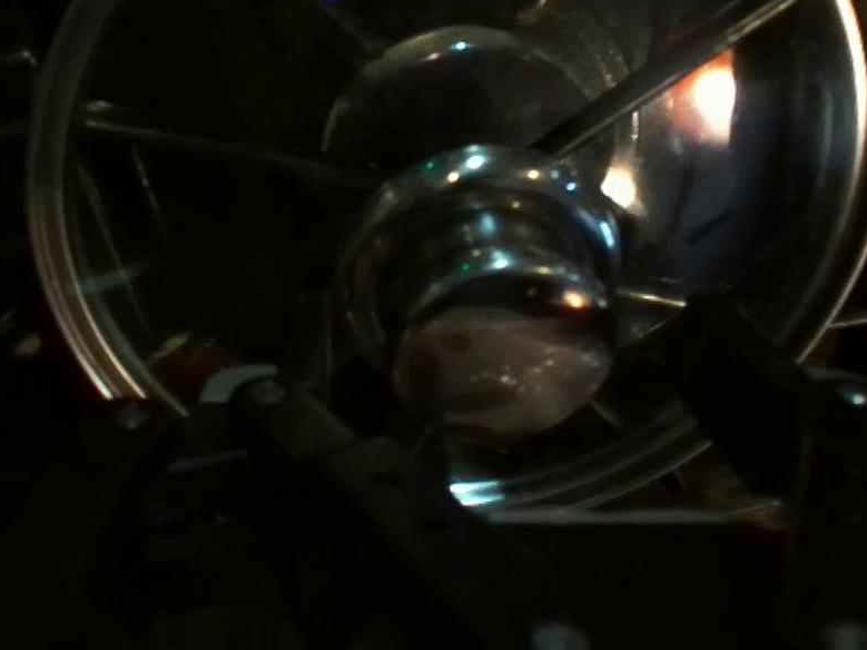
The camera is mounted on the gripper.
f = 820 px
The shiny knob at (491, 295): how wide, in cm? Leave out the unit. 6
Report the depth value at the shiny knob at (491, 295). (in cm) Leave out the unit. 15
